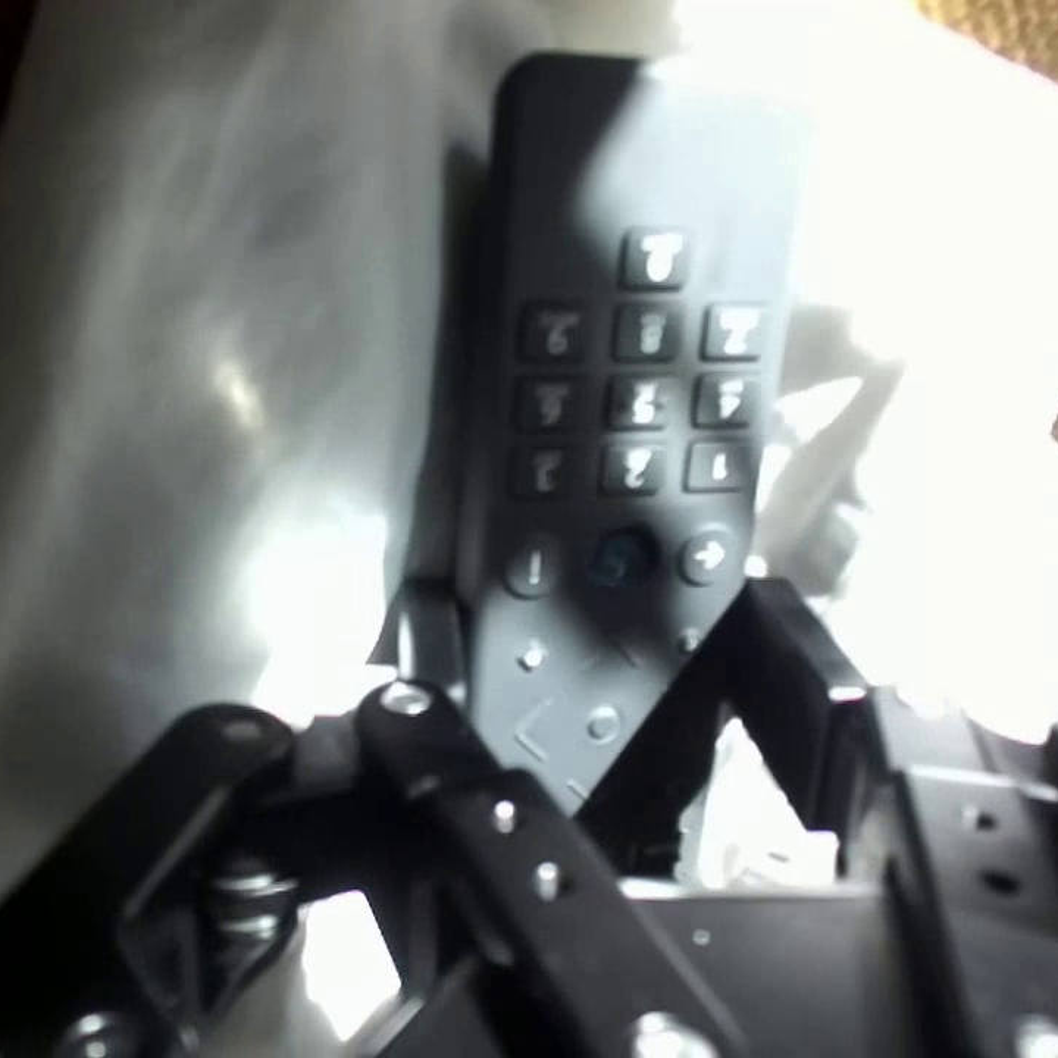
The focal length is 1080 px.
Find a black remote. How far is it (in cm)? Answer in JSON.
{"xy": [642, 166], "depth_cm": 13.7}
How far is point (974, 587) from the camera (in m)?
0.184
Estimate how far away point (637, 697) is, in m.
0.158
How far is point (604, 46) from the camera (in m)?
0.140
